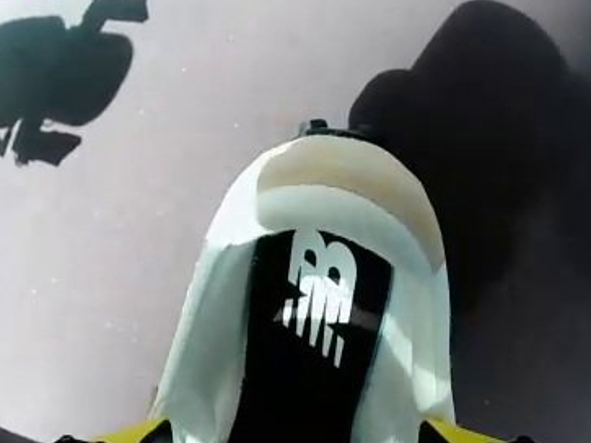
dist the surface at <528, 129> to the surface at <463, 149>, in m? 0.053
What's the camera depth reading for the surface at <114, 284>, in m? 0.190
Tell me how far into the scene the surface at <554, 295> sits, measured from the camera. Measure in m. 0.175
